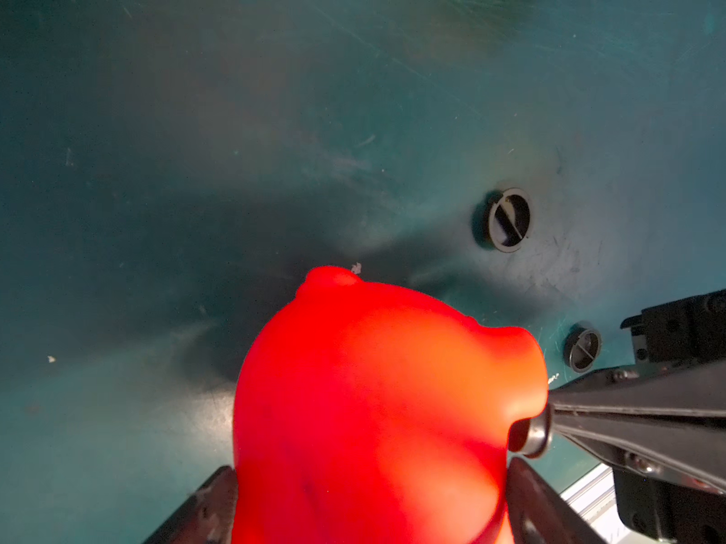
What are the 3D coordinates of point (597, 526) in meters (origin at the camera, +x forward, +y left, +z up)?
(0.311, -0.251, -0.254)

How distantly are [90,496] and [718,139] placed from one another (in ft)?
1.556

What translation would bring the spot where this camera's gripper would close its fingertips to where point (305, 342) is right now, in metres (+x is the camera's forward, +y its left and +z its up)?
(0.001, 0.020, 0.032)

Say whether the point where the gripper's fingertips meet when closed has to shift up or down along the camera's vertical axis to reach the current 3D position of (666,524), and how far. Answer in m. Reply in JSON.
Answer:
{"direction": "down", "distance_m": 0.057}

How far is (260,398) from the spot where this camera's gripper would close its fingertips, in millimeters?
38

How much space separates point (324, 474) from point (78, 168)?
5.18 inches

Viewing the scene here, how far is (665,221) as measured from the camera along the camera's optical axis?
24.5 centimetres

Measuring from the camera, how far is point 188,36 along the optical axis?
0.117m

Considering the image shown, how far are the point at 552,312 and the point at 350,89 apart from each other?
19.7 centimetres

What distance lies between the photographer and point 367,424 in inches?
3.31

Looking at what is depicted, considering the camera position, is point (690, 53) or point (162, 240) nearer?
point (162, 240)

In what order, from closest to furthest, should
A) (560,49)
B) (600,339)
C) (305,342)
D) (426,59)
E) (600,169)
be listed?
(305,342)
(426,59)
(560,49)
(600,169)
(600,339)

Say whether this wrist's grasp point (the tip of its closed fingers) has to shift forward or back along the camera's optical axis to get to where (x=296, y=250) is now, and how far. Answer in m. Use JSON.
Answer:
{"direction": "forward", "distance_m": 0.053}

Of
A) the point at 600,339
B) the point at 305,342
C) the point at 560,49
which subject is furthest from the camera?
the point at 600,339

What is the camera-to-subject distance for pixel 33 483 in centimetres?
12.8

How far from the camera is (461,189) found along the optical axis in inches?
6.77

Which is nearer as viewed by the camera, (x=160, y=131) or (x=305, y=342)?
(x=305, y=342)

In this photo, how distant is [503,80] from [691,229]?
23.9 centimetres

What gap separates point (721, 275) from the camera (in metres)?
0.298

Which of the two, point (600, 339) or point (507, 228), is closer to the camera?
point (507, 228)

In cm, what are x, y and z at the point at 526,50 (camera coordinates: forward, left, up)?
(16.8, -9.0, 11.4)

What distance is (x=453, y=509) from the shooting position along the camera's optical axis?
77 millimetres

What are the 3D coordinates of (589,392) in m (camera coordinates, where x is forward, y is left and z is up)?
(0.126, -0.096, -0.048)

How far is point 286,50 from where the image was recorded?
0.424ft

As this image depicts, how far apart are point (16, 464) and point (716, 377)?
27.8cm

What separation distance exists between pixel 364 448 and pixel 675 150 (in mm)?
312

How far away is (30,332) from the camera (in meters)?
0.118
